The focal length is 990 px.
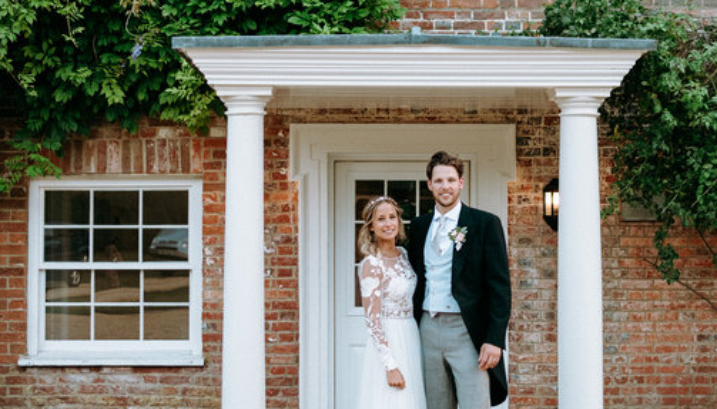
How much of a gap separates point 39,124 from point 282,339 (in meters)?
2.43

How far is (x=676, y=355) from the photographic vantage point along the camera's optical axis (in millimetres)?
7454

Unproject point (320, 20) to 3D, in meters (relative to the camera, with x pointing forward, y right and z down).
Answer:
(6.98, -0.27, -1.31)

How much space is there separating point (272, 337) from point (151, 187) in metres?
1.50

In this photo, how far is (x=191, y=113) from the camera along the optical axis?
282 inches

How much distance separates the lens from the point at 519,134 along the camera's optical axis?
24.5ft

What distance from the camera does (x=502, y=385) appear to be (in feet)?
18.7

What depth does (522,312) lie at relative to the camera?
749 cm

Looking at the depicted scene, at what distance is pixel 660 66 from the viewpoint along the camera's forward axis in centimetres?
679

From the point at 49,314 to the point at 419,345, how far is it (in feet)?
11.5

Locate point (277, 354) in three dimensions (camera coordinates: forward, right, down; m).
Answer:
(7.58, -0.61, 1.13)

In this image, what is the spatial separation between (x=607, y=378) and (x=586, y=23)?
2664 millimetres

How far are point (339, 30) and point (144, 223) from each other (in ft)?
7.23

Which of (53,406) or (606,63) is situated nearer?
(606,63)

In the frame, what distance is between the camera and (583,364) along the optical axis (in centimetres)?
600

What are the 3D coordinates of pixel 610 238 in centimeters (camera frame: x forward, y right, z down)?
(747, 193, 26)

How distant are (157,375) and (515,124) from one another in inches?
131

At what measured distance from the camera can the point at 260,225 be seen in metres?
6.07

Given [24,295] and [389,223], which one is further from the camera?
[24,295]

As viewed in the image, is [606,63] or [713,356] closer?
[606,63]

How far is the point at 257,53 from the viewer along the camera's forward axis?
587 cm
